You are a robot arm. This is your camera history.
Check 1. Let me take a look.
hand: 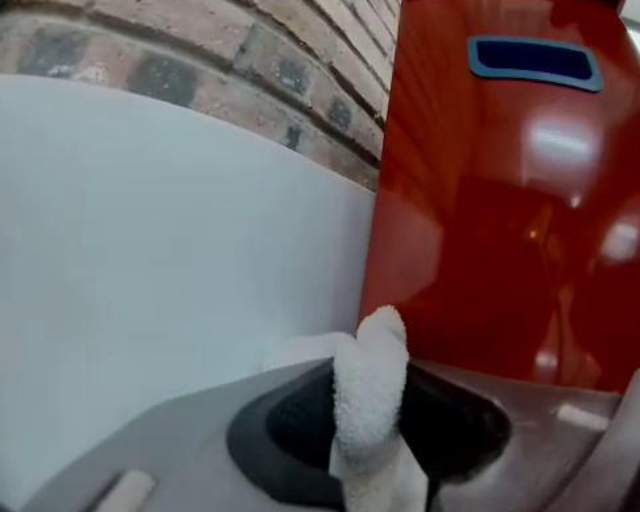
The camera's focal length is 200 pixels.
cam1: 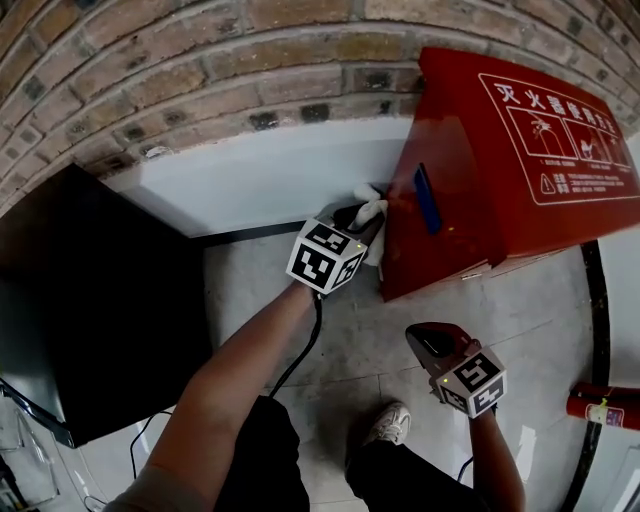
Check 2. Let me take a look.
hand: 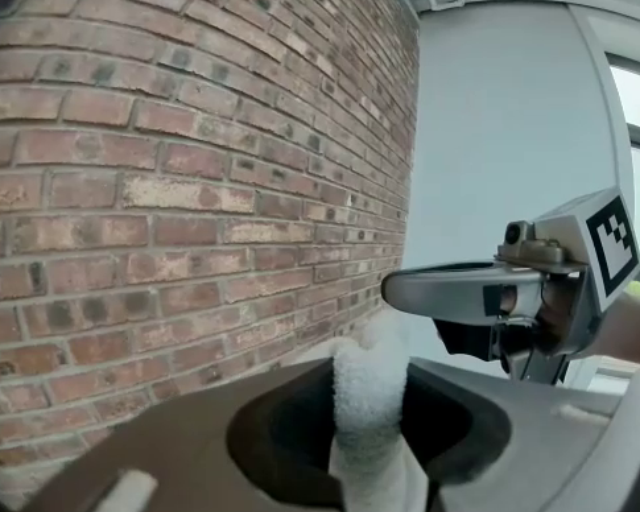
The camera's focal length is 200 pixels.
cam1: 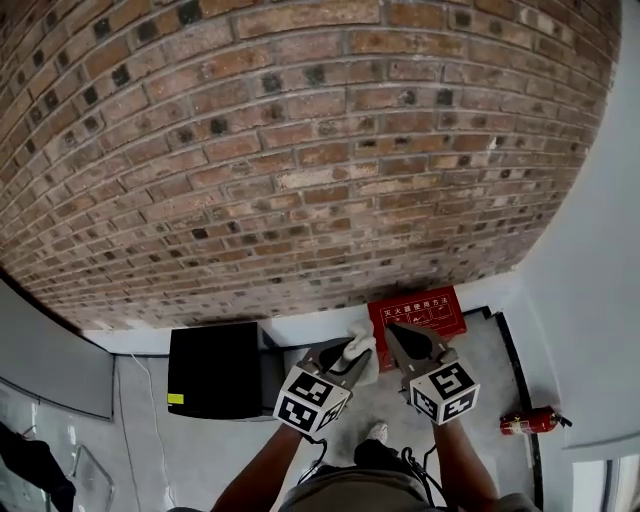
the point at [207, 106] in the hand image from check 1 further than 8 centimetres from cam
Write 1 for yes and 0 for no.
1
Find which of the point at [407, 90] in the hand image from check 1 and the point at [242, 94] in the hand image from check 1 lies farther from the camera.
the point at [242, 94] in the hand image from check 1
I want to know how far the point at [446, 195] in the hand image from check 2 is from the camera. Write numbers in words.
eighty-eight centimetres
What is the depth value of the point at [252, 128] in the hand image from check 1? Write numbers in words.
fourteen centimetres
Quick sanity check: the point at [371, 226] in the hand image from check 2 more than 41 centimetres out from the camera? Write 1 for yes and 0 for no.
1
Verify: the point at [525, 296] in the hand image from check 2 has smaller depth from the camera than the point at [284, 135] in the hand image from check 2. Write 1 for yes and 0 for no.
1
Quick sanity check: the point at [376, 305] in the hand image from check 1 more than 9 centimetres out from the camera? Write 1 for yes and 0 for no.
1
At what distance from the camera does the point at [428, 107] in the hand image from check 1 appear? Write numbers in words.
nine centimetres
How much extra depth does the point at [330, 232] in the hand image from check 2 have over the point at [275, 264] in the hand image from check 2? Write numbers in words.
twelve centimetres
